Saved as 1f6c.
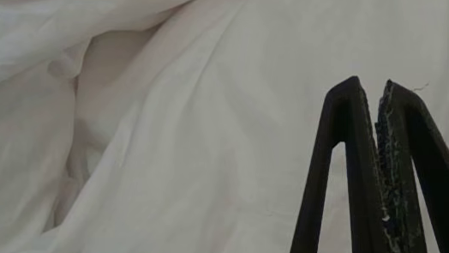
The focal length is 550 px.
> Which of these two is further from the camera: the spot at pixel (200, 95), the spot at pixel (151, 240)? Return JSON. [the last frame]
{"result": "spot at pixel (200, 95)"}
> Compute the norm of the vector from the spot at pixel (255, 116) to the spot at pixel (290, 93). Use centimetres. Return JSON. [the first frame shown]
{"result_cm": 2.6}
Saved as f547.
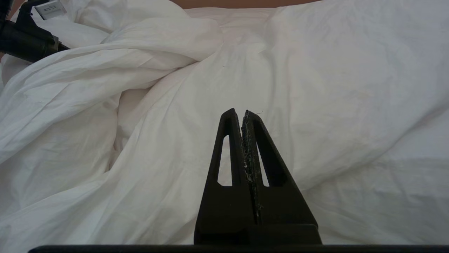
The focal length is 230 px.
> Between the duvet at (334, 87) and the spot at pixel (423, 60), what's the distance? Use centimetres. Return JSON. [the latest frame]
{"result_cm": 15.8}
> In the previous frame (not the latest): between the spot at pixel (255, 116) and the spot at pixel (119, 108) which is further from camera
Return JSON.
{"result": "spot at pixel (119, 108)"}
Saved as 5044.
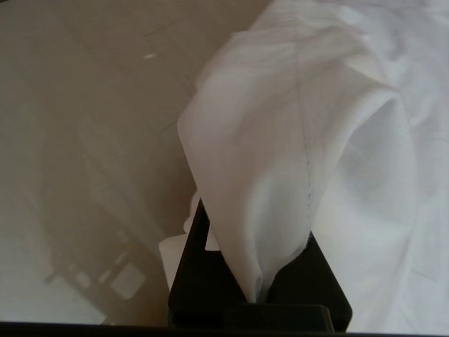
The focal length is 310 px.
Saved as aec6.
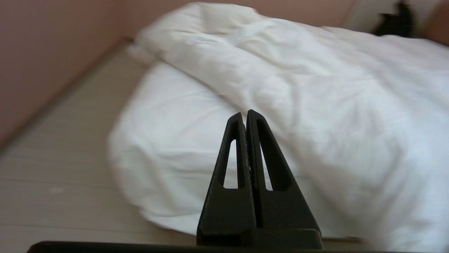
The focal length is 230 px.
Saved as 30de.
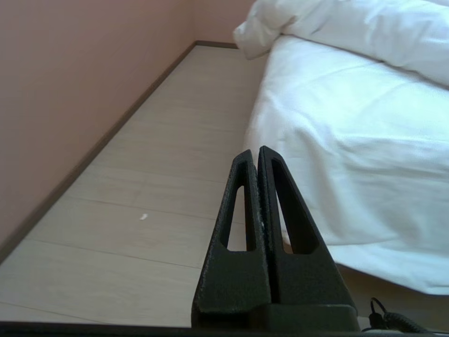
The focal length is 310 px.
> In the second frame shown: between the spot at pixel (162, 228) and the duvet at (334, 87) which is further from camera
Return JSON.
{"result": "duvet at (334, 87)"}
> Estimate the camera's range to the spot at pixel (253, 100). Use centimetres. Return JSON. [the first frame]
{"result_cm": 34.8}
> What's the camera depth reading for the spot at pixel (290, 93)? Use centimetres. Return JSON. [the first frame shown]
{"result_cm": 33.9}
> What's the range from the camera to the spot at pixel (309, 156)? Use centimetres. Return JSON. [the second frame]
{"result_cm": 31.3}
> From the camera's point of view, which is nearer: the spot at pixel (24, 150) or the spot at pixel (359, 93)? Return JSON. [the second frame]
{"result": "spot at pixel (24, 150)"}
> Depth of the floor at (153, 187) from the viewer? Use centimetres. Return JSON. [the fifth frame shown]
{"result_cm": 115.4}
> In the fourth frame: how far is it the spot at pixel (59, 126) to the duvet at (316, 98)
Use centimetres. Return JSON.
{"result_cm": 136.3}
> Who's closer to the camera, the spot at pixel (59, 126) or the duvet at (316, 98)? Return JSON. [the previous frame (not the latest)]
{"result": "duvet at (316, 98)"}
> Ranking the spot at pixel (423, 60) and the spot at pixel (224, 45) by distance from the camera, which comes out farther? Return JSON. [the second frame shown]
{"result": "spot at pixel (224, 45)"}
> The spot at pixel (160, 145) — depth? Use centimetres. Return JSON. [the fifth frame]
{"result_cm": 138.0}
